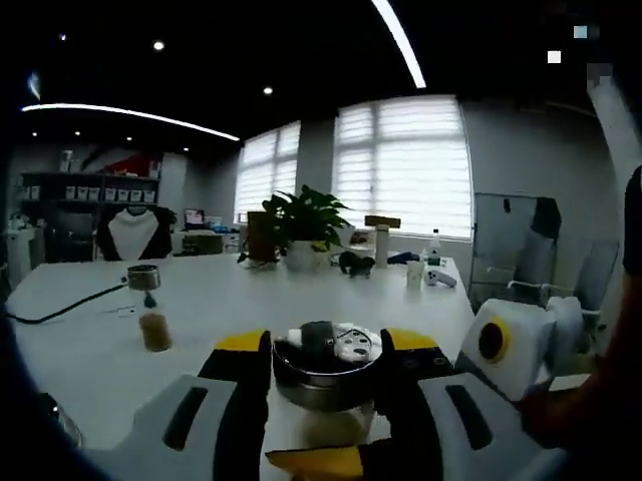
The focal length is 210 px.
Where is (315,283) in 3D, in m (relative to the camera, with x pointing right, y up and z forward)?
(-0.042, -0.153, 0.706)

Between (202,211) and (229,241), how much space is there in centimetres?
72.6

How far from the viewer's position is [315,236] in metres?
0.90

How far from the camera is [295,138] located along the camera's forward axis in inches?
123.97

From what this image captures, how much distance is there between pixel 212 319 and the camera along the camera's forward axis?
35.0cm

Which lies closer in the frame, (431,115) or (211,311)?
(211,311)

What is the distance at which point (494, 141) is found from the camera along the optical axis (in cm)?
154.1

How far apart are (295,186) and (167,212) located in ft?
7.70

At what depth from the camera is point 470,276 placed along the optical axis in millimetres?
1575

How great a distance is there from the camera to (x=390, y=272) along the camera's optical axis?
946 millimetres

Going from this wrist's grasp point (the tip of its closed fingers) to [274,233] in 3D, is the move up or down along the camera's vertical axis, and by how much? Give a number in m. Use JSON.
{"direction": "up", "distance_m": 0.069}

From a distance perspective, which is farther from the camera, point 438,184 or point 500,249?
point 438,184

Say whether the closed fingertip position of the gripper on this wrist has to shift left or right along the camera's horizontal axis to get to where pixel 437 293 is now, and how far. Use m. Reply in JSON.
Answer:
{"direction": "right", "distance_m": 0.364}

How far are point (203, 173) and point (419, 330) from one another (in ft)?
18.75

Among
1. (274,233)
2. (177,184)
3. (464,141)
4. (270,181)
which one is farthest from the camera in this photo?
(177,184)

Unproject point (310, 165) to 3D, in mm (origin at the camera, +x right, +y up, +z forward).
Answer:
(-250, 1046, 2920)

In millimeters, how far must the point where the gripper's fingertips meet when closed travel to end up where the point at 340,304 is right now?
412

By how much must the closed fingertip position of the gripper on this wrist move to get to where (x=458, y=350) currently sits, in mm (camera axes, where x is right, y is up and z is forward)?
(226, -140, 146)

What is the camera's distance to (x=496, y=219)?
4.695 feet

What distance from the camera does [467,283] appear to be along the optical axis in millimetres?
1763

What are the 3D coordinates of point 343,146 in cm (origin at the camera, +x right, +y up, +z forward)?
(21.3, 123.7, 266.3)

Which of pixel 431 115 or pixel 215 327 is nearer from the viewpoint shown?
pixel 215 327

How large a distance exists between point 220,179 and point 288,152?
7.427 feet

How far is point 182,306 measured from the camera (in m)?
0.37

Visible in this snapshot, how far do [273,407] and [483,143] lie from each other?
2.54 metres

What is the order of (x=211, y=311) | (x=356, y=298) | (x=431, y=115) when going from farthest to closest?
1. (x=431, y=115)
2. (x=356, y=298)
3. (x=211, y=311)

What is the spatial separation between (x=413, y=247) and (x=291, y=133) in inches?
103.48
